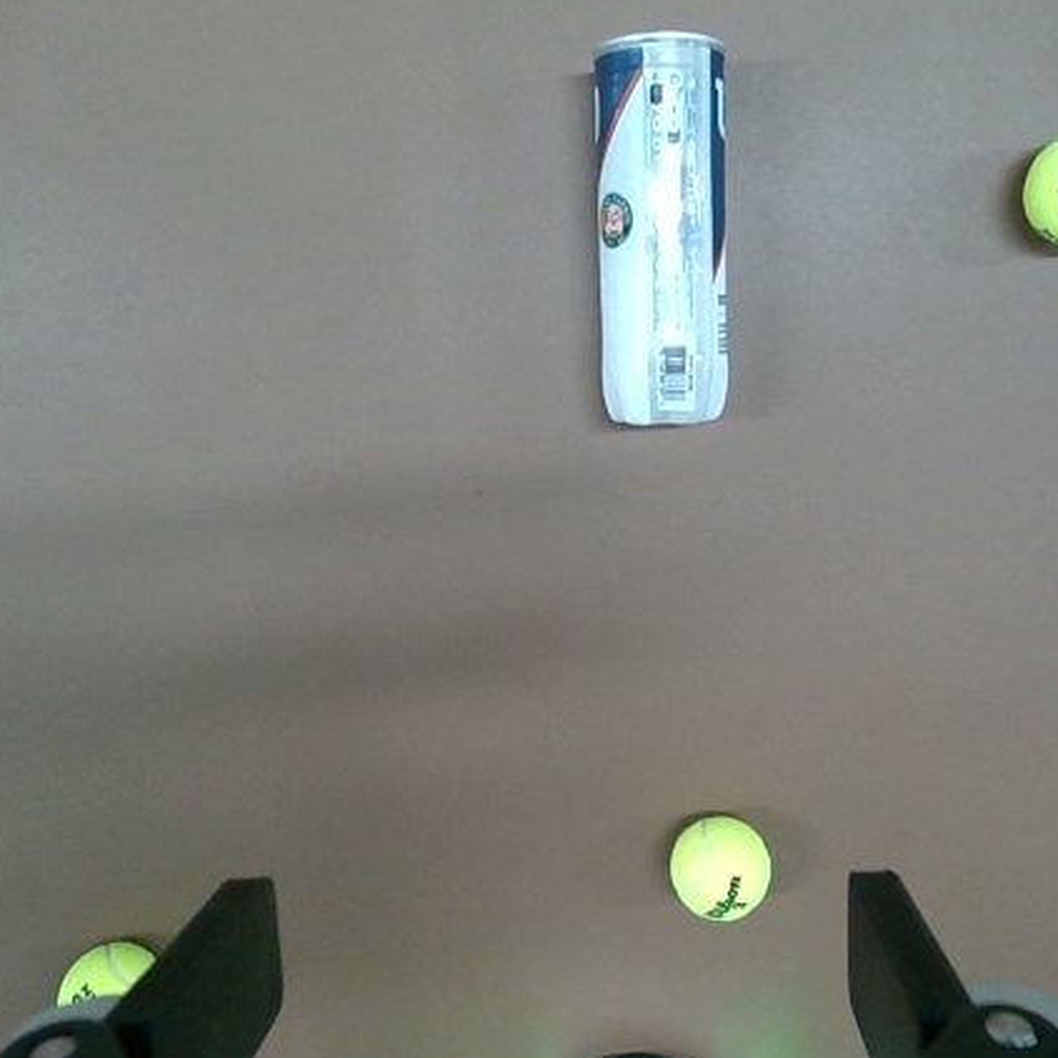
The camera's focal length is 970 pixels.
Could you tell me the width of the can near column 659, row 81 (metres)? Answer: 0.070 m.
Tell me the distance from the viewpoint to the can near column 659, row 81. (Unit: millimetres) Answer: 515 mm.
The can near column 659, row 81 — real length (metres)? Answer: 0.208 m.
